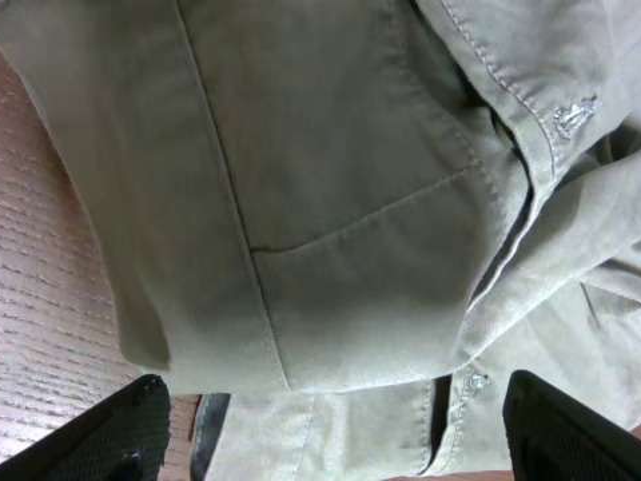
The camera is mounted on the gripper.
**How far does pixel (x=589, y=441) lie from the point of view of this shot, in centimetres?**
6.0

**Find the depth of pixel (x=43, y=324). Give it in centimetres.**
14.2

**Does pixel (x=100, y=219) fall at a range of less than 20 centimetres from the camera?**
yes

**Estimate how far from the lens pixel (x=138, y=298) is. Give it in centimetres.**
14.3

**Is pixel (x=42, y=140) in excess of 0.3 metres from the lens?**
no

